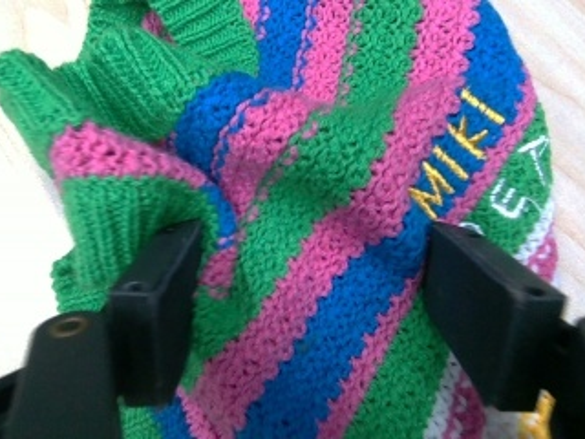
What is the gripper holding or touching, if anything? Its fingers appear to be touching the striped knitted fabric.
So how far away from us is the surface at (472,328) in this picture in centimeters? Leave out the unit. 7.4
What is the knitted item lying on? A pale, light-coloured surface.
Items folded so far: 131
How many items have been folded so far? 131 items
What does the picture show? A striped green, pink and blue knitted item with yellow and white lettering lies on a pale surface, with black gripper fingers over it.
